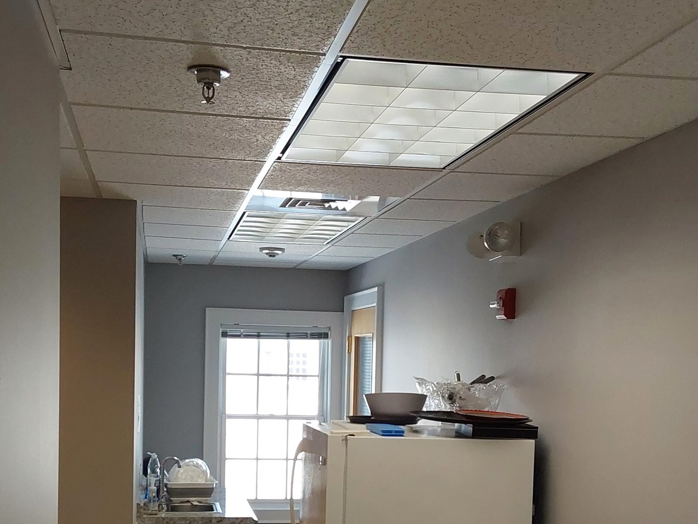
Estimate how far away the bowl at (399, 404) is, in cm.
395.5
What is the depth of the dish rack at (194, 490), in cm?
620.5
